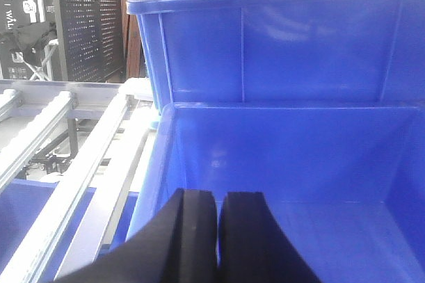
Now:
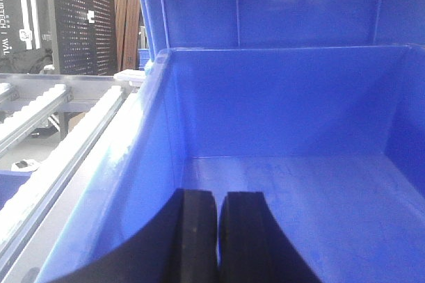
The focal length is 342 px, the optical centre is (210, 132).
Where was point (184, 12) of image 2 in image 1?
[188, 67]
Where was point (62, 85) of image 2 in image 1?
[68, 93]
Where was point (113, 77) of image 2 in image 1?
[118, 87]
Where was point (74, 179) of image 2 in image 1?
[79, 230]
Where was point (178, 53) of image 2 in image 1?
[182, 109]
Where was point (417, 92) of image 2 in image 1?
[421, 159]
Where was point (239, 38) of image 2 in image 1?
[244, 93]
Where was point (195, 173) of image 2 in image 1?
hidden
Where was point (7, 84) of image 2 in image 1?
[13, 90]
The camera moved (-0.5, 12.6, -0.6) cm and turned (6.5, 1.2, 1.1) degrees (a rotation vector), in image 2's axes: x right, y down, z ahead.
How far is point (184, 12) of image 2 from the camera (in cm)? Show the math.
Same point in image 1: (188, 67)
Lens distortion: small
With the camera's turn undone = (188, 67) rotated by (-6.5, -1.2, -1.1) degrees = (180, 107)
Shift in y = 107 - 12 = 95 px
Pixels from centre = 107 - 132 = -25 px
Depth = (focal length * move down - pixels from centre * move ahead) / shift = (342 * 12.6 - (-25) * (-0.6)) / 95 = (4309.2 - 15) / 95 = 4294.2 / 95 = 45.2 cm
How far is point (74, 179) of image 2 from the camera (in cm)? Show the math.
Same point in image 1: (79, 230)
Lens distortion: small
With the camera's turn undone = (79, 230) rotated by (-6.5, -1.2, -1.1) degrees = (68, 277)
Shift in y = 277 - 179 = 98 px
Pixels from centre = 277 - 132 = 145 px
Depth = (focal length * move down - pixels from centre * move ahead) / shift = (342 * 12.6 - 145 * (-0.6)) / 98 = (4309.2 - (-87)) / 98 = 4396.2 / 98 = 44.9 cm
